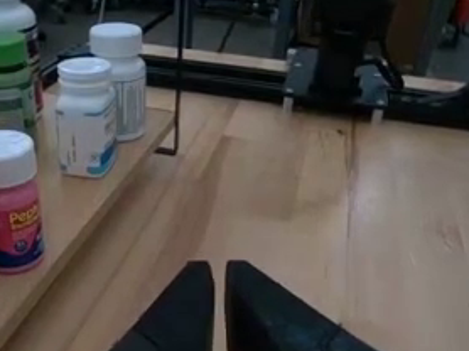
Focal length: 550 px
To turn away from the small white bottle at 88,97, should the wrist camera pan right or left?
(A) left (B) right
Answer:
(B) right
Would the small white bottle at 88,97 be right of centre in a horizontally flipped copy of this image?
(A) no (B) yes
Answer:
(B) yes
